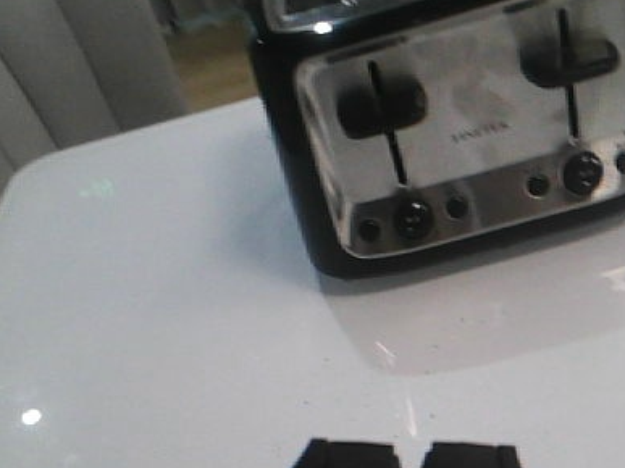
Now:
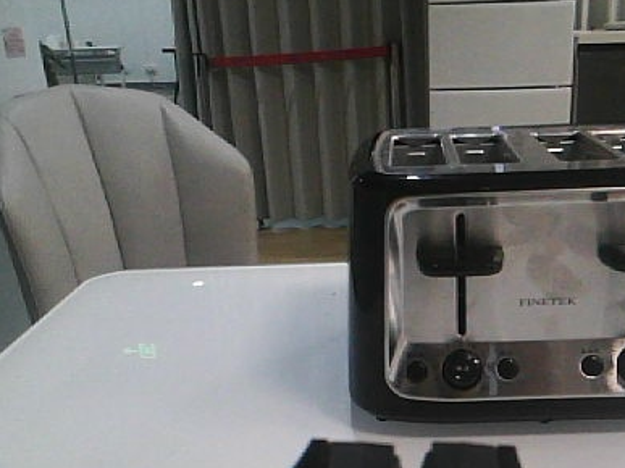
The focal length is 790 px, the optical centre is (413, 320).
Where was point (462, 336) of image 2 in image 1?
[405, 185]
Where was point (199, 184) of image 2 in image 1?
[93, 19]
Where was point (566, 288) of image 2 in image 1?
[496, 112]
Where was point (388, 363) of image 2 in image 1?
[339, 230]
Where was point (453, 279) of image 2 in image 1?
[380, 136]
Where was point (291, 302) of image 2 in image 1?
[227, 158]
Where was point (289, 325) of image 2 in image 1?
[232, 186]
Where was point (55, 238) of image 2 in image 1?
out of view
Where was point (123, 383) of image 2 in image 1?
[87, 292]
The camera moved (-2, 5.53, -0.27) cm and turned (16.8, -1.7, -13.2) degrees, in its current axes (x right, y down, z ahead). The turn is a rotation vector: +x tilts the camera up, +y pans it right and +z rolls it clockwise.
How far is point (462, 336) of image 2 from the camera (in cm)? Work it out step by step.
Match in image 1: (405, 185)
Lens distortion: small
Corrected for the turn = (405, 185) rotated by (-16.8, 1.7, 13.2) degrees = (433, 421)
Parallax in y = 421 - 336 = 85 px
Pixels from centre = 421 - 320 = 101 px
Depth = (focal length * move down - pixels from centre * move ahead) / parallax = (790 * 5.53 - 101 * (-0.27)) / 85 = (4368.7 - (-27.27)) / 85 = 4395.97 / 85 = 51.7 cm
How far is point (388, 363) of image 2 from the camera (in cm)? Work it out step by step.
Match in image 1: (339, 230)
Lens distortion: small
Corrected for the turn = (339, 230) rotated by (-16.8, 1.7, 13.2) degrees = (358, 449)
Parallax in y = 449 - 363 = 86 px
Pixels from centre = 449 - 320 = 129 px
Depth = (focal length * move down - pixels from centre * move ahead) / parallax = (790 * 5.53 - 129 * (-0.27)) / 86 = (4368.7 - (-34.83)) / 86 = 4403.53 / 86 = 51.2 cm
